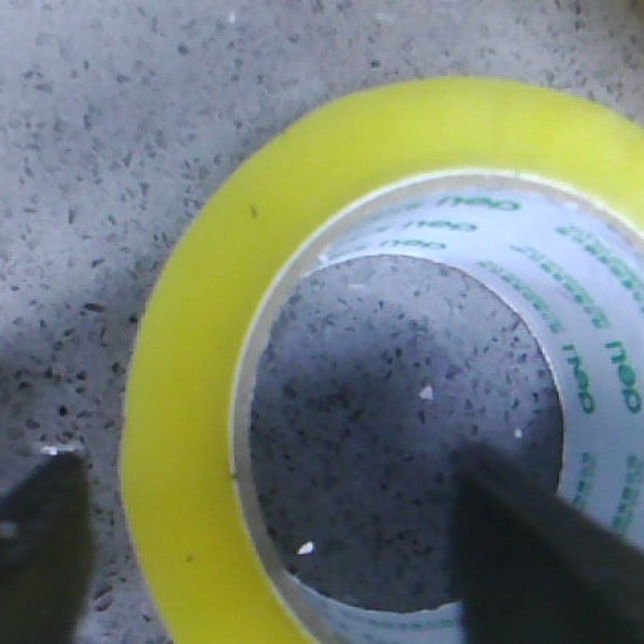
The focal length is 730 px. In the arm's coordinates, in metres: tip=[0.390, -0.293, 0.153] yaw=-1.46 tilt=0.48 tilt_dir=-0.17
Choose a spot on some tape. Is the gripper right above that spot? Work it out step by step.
Tape: at (525, 187)
Spot straight below the gripper: (266, 538)
Gap right in the image ≈ 0.034 m
Gap up in the image ≈ 0.055 m
Image right, in the arm's axes = (cos(yaw), sin(yaw)) = (cos(-1.46), sin(-1.46)) = (0.111, -0.994)
Image up, in the arm's axes = (-sin(yaw), cos(yaw)) = (0.994, 0.111)
Move = gap right · image right + gap up · image up = 0.034 · (0.111, -0.994) + 0.055 · (0.994, 0.111) = (0.058, -0.028) m
New position = tip + move = (0.390, -0.293) + (0.058, -0.028) = (0.448, -0.321) m
Length of the move = √(0.058² + (-0.028)²) = 0.064 m
Lined up (within 0.02 m)? 0.064 ≥ 0.02, so no
